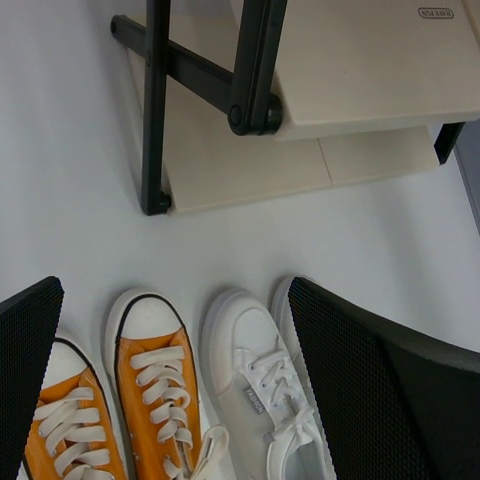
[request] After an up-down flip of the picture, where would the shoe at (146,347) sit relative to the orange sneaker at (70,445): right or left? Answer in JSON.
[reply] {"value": "right"}
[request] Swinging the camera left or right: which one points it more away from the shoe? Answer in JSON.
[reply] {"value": "right"}
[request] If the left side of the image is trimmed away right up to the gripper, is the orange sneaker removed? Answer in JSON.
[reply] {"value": "yes"}
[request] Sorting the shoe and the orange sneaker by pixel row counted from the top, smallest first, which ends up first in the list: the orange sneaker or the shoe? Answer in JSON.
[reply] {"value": "the shoe"}
